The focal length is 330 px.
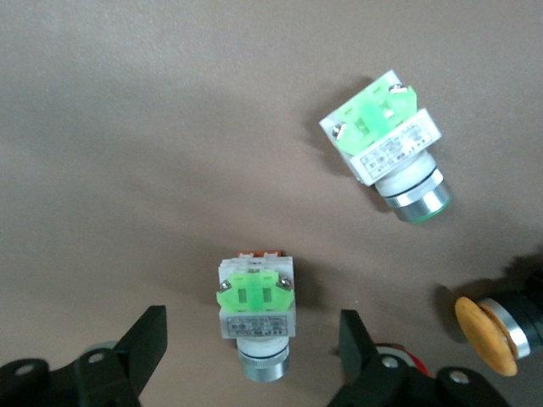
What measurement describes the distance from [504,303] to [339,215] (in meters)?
0.089

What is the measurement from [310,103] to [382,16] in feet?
0.164

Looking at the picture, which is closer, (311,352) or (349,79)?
(349,79)

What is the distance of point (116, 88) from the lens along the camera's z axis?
16.5 cm

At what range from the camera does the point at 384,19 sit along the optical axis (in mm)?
151

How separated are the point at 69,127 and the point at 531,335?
247 mm

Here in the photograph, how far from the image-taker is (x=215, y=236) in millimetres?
180

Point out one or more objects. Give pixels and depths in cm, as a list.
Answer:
- yellow button [488,335]: 15.3 cm
- green button [254,315]: 15.3 cm

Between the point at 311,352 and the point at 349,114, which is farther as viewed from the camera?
the point at 311,352

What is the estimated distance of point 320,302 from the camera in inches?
7.26

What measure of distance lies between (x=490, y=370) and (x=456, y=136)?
13.5cm

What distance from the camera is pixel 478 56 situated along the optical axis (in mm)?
151

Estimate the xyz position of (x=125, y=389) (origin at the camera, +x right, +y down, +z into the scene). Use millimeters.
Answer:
(-39, 48, 85)

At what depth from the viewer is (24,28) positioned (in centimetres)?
16.1

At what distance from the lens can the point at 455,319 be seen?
18.1cm

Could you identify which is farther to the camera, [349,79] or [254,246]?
[254,246]

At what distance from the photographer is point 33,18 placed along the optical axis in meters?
0.160

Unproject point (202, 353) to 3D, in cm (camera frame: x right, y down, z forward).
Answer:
(-4.3, 8.8, 19.7)
